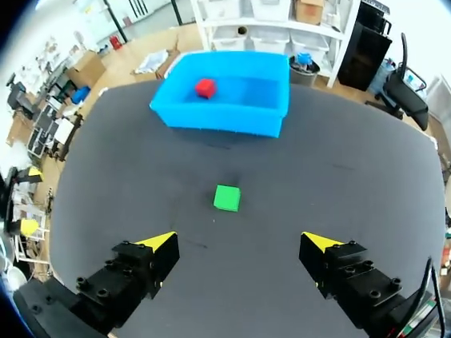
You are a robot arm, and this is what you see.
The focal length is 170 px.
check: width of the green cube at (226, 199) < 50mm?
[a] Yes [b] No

a

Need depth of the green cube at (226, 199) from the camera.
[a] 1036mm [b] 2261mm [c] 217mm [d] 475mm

c

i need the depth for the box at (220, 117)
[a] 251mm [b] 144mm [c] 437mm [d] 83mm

a

